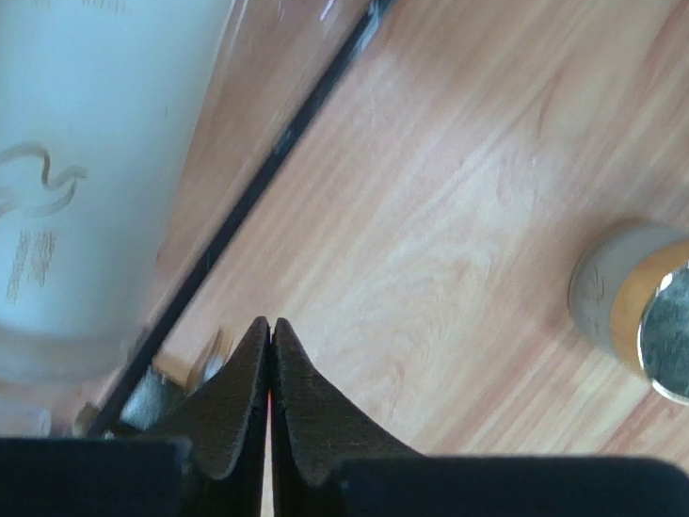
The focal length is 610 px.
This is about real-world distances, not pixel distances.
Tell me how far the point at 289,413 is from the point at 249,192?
0.500 feet

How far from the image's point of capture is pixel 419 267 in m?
0.248

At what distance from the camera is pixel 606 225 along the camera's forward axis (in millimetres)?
255

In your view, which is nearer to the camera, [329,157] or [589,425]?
[329,157]

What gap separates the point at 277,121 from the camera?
8.89 inches

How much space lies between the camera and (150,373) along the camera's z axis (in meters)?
0.243

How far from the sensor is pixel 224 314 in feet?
0.792

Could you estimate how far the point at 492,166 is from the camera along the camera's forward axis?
24.2cm

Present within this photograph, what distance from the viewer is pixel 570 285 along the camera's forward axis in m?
0.259

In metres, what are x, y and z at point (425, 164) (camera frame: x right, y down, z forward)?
(0.030, -0.036, 0.238)

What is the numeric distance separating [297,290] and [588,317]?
11.2cm

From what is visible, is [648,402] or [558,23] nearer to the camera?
[558,23]

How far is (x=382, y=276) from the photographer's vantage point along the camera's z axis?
247 mm

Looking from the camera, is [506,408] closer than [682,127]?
No

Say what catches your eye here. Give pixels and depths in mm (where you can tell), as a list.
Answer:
- cream bottle [71,122]
- worktop [509,95]: 236 mm
- clear drawer [277,143]

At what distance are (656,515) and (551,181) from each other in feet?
0.744

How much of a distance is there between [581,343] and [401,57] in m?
0.139

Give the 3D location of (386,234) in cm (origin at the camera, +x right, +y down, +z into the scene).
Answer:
(1.5, -0.9, 24.3)
